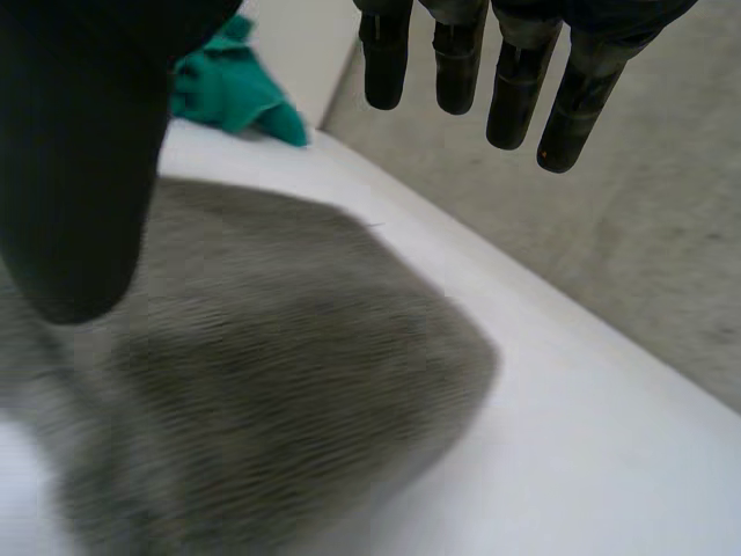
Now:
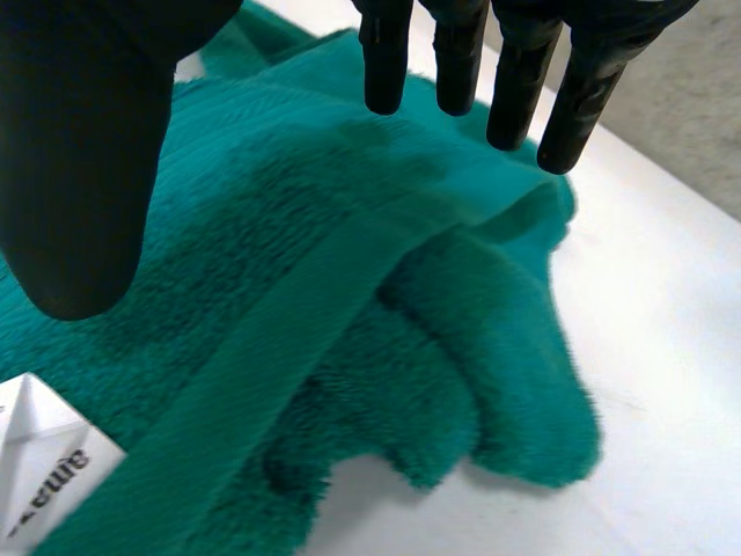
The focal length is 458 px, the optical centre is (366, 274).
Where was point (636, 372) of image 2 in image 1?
out of view
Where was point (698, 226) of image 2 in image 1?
[708, 423]
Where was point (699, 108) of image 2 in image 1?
[678, 302]
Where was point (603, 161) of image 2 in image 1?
[605, 353]
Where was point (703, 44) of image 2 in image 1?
[671, 249]
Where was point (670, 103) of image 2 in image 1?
[650, 296]
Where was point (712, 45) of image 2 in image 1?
[679, 251]
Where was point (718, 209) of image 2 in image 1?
[713, 398]
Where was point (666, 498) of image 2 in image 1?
out of view
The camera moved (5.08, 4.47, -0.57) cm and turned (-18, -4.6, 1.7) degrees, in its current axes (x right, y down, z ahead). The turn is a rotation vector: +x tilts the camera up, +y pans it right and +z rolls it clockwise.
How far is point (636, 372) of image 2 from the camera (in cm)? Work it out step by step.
In image 1: out of view, so can't triangulate
Estimated depth ≈ 24.1 cm
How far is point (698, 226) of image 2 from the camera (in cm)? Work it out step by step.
In image 1: (708, 423)
Lens distortion: small
With the camera's turn undone = (708, 423) rotated by (18, 4.6, -1.7) degrees = (753, 268)
Disparity in x = 753 − 698 = 55 px
Pixels from centre = 753 − 366 = 387 px
Depth = (focal length × move right − pixels from centre × move ahead) / disparity = (458 × 5.08 − 387 × (-0.57)) / 55 = (2326.64 − (-220.59)) / 55 = 2547.23 / 55 = 46.3 cm
